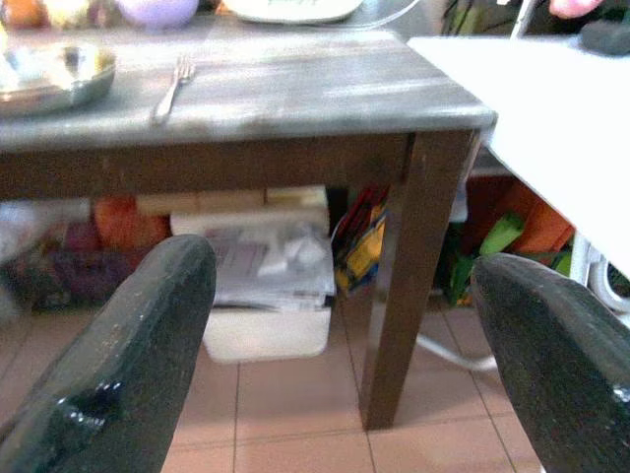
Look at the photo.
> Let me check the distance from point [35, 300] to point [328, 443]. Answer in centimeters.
86.1cm
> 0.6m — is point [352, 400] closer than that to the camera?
no
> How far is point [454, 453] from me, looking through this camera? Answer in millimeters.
824mm
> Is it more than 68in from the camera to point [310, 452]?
no
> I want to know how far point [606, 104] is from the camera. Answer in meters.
0.405m
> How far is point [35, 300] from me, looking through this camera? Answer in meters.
1.077m
